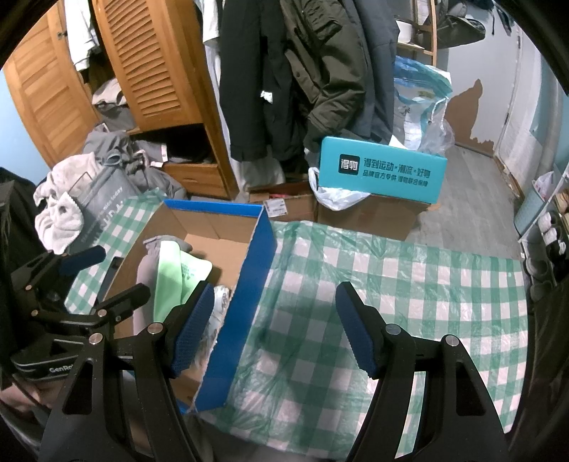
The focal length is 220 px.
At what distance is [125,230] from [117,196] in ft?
0.532

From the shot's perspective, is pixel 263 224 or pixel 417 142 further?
pixel 417 142

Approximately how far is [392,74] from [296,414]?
65.9cm

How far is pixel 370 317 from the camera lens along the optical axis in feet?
0.268

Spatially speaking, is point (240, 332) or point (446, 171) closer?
point (240, 332)

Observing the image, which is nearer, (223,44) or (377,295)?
(377,295)

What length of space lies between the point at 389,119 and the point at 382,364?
528 millimetres

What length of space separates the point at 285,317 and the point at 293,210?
1.739 ft

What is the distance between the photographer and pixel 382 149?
18.04 inches

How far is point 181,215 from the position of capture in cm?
42.1

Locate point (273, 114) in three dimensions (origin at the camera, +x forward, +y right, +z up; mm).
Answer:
(553, -5, 322)

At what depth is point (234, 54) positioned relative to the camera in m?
0.429

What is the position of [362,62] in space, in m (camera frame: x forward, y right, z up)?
(0.338, 0.186, 0.357)

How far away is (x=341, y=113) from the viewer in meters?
0.443

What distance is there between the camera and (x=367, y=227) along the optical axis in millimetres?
665

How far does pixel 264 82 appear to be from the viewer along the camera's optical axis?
0.505m

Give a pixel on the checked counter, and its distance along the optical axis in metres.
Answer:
[391,284], 0.341 metres

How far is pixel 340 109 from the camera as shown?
0.434m
